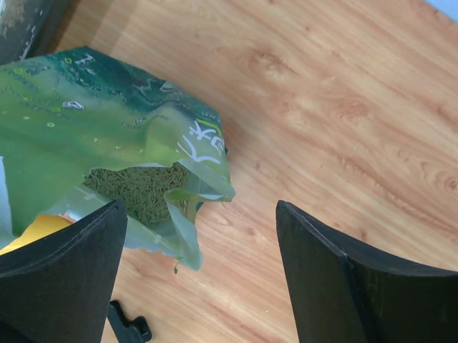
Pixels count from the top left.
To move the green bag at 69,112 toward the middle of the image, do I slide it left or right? Right.
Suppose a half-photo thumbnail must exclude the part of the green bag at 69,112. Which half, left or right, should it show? Right.
